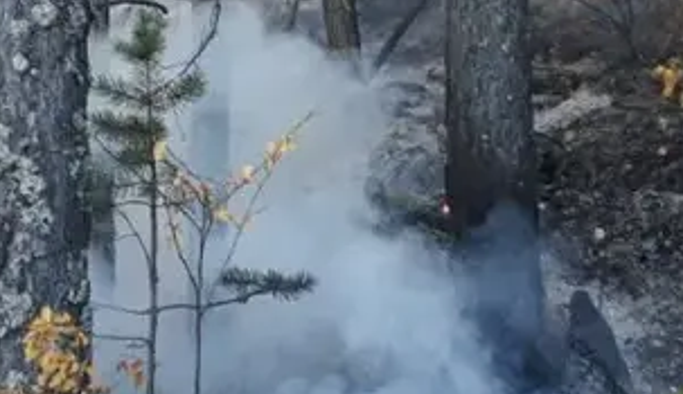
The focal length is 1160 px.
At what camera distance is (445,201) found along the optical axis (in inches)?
367

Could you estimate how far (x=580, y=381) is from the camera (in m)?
7.79

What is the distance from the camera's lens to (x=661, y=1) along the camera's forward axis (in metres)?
14.9

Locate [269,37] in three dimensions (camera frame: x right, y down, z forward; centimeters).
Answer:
(-91, -202, 1455)

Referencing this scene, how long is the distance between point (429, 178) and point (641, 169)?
1.94 meters

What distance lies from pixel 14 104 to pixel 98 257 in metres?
4.19

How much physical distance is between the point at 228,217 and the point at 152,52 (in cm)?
81

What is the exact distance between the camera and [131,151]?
5.41 metres

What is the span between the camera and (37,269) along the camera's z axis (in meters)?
5.08

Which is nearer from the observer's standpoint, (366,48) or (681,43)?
(681,43)

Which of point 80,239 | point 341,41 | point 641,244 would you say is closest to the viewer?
point 80,239

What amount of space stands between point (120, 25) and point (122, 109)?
512 cm

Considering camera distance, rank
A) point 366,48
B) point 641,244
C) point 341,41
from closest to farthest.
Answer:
point 641,244
point 341,41
point 366,48

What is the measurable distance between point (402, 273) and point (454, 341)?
791 mm

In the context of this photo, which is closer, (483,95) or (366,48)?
(483,95)

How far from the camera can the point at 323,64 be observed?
44.5 ft

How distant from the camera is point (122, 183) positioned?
5.86 m

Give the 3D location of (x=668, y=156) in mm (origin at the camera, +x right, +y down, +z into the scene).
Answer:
(3014, -383, 10828)

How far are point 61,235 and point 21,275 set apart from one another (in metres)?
0.25

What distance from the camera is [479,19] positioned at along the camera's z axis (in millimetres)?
8149

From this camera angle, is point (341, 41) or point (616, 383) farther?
point (341, 41)

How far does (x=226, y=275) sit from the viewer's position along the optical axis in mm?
5962

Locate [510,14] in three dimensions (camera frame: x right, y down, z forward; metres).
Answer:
(1.19, -1.29, 8.14)
